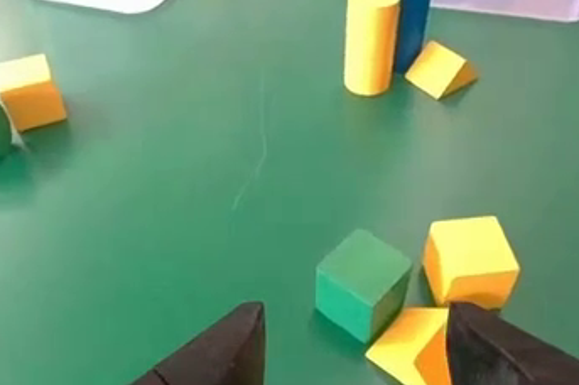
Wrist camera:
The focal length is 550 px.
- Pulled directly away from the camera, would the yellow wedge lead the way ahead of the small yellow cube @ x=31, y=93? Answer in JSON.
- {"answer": "no"}
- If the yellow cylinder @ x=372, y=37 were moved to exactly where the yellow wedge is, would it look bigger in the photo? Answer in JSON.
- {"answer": "yes"}
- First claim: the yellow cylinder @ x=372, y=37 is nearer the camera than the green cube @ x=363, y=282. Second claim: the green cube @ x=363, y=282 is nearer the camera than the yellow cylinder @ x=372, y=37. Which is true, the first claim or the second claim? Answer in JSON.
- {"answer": "the second claim"}
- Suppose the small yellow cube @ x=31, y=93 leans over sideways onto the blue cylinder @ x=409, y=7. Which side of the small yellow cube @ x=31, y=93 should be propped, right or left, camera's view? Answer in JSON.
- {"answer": "right"}
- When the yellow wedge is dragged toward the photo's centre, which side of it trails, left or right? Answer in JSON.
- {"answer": "right"}
